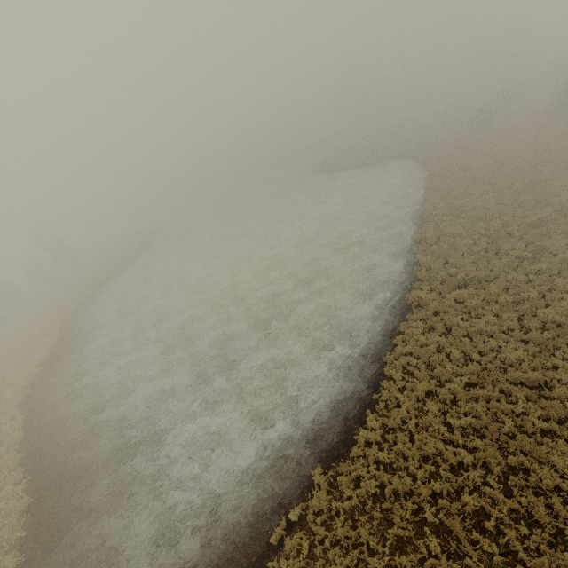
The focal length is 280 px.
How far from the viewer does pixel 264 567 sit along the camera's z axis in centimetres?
878

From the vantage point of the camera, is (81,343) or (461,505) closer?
(461,505)

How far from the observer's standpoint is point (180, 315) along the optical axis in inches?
953

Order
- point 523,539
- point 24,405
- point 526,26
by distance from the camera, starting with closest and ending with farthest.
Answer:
1. point 523,539
2. point 24,405
3. point 526,26

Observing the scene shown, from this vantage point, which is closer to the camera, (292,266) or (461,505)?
(461,505)

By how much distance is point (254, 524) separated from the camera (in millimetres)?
9859

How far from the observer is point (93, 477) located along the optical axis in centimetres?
1337

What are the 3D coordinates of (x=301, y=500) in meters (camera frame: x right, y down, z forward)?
(0.61, 7.59, 9.98)

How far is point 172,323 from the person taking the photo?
77.0 feet

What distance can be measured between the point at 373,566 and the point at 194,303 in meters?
21.3

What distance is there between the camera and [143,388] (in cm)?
1772

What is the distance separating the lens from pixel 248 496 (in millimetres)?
10688

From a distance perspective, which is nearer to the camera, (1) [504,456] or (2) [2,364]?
(1) [504,456]

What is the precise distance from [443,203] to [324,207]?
596 inches

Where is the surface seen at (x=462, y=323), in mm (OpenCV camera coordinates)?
(8486, 1874, 13477)

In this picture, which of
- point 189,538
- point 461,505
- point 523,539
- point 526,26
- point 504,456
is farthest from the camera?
point 526,26

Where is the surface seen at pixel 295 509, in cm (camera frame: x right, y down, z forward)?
(37, 757, 952)

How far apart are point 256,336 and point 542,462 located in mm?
14071
